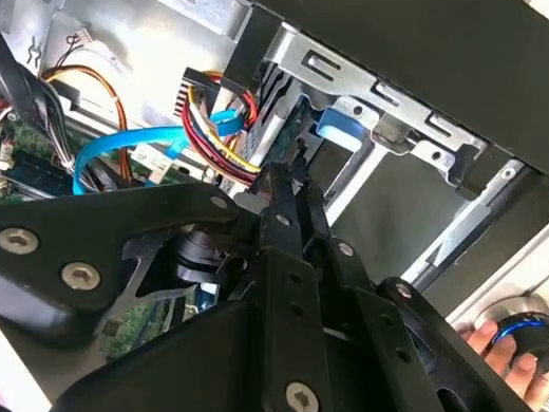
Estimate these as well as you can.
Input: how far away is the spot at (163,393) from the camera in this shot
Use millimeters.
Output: 60 mm.
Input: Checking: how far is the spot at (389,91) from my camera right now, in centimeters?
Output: I'd say 13.6 cm.
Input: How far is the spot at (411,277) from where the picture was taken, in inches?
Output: The depth is 7.0 in.
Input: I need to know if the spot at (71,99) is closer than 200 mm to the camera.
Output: no
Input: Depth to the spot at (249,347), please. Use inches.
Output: Approximately 2.9 in.
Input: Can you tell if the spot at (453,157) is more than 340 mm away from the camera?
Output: no
